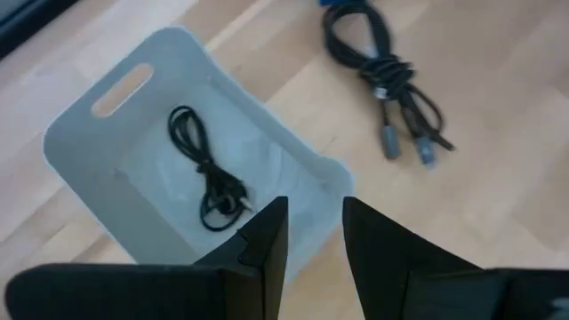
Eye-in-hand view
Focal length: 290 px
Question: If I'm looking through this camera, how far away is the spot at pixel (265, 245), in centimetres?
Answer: Approximately 6.8 cm.

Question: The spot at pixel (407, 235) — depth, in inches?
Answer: Maybe 2.9 in.

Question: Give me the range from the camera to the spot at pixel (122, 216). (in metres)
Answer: Looks like 0.219 m.

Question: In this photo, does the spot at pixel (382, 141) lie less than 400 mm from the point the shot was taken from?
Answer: yes

